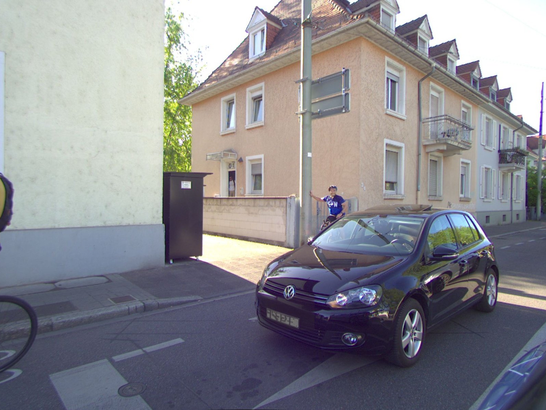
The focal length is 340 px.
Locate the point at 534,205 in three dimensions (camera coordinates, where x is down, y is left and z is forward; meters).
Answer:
(0.08, -23.91, 33.06)

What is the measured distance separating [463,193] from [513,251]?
930cm

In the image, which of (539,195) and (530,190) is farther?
(539,195)

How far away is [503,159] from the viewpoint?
24.8 metres

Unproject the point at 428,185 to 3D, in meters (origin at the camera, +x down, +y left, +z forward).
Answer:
(-0.87, -7.19, 16.39)

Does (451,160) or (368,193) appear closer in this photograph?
(368,193)

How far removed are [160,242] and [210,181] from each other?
12.5 meters

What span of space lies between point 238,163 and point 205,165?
3083 millimetres

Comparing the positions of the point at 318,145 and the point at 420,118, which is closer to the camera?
the point at 318,145

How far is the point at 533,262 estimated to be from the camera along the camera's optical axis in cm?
924

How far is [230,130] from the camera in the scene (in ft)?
58.0

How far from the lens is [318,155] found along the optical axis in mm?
13690

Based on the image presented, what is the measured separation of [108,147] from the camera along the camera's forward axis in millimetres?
6275

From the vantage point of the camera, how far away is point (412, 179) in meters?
15.2

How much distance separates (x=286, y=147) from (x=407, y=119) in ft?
17.2

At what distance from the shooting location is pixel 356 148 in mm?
12466

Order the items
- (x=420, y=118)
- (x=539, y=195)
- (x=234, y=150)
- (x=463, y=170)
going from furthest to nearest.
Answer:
(x=539, y=195) → (x=463, y=170) → (x=234, y=150) → (x=420, y=118)

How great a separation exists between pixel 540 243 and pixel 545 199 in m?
24.7

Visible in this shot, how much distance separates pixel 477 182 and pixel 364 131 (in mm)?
12369

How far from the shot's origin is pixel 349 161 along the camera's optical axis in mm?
12692

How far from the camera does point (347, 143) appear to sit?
1276cm

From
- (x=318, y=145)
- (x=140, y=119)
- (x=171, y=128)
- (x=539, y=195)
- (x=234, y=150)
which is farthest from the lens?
(x=539, y=195)

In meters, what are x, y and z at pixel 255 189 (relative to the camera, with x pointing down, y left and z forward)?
(-0.76, 0.91, 16.79)
